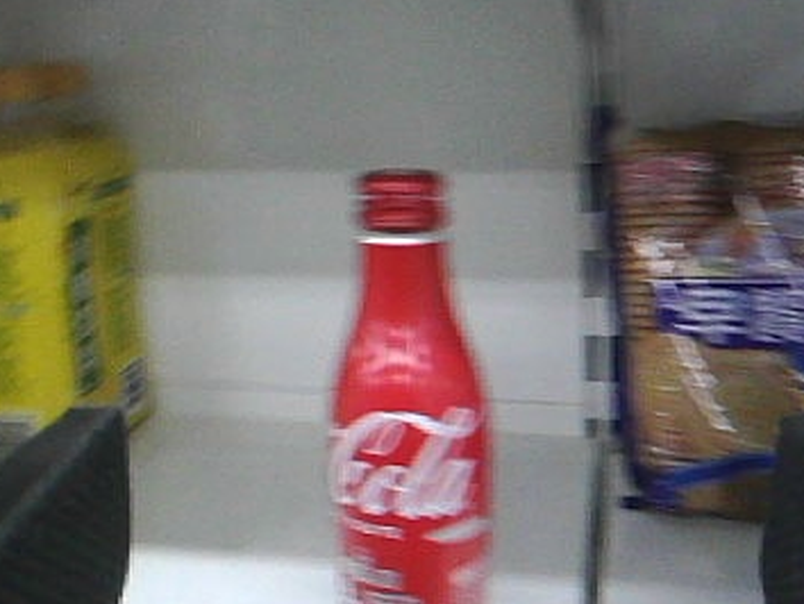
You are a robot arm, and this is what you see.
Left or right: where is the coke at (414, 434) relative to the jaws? For the coke at (414, 434), it's left.
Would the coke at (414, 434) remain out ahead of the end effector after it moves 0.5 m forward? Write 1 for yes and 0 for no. 0
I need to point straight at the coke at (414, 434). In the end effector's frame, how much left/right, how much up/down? It's 0.010 m to the left and 0.117 m down in the gripper's frame.
